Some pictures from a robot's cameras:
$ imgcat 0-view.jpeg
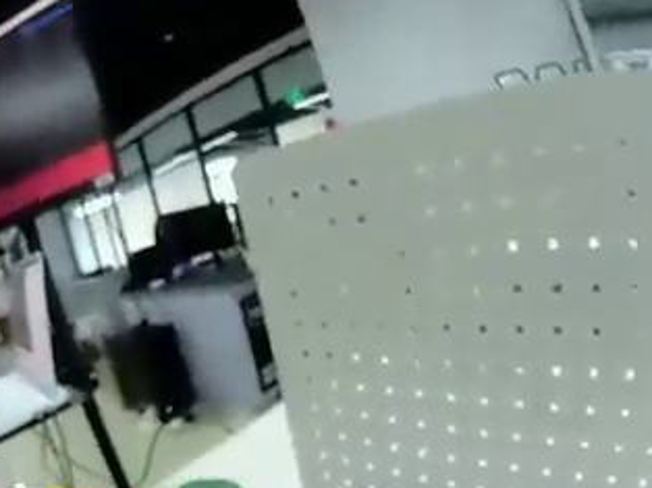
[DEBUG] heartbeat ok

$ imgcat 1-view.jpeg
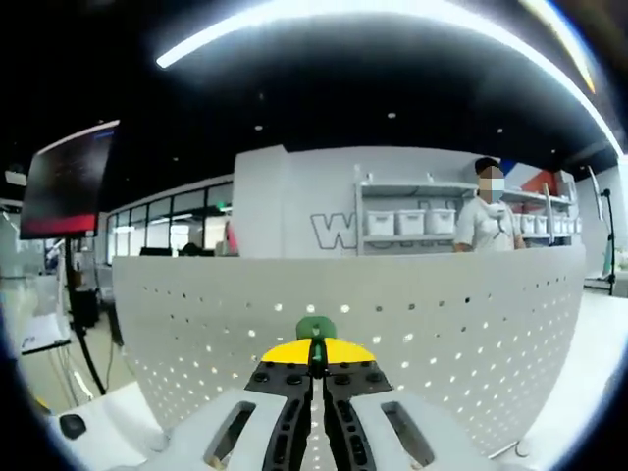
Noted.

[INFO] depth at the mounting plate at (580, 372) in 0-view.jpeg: 9.3 inches.
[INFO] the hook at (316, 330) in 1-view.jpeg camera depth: 4.9 inches.
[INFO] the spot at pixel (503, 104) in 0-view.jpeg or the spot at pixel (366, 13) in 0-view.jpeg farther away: The spot at pixel (366, 13) in 0-view.jpeg.
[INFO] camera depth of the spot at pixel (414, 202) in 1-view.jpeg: 96.1 inches.
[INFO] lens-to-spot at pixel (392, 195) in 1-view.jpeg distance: 94.4 inches.
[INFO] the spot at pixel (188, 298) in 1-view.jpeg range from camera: 6.7 inches.
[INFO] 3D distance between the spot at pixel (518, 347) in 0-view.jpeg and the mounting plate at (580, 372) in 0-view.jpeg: 1.8 inches.
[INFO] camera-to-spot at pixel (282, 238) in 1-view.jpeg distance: 104.8 inches.
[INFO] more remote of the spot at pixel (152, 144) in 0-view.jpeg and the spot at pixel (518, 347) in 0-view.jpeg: The spot at pixel (152, 144) in 0-view.jpeg.
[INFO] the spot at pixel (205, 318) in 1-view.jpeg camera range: 6.6 inches.
